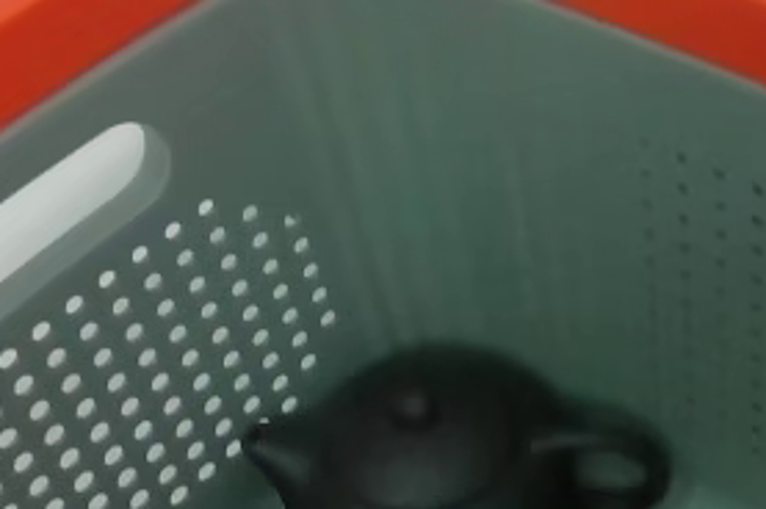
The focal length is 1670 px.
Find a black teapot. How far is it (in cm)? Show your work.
Location: (441, 424)
Edge pixels: (271, 482), (597, 417)
Span in pixels = √((597 − 271)² + (482 − 417)²) = 332 px
Real span ≈ 9.4 cm
Depth = focal length × real span ÷ span in pixels = 1670 × 9.4 ÷ 332 = 47.3 cm
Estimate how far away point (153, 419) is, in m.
0.448
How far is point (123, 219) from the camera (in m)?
0.410
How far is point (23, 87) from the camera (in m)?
0.371
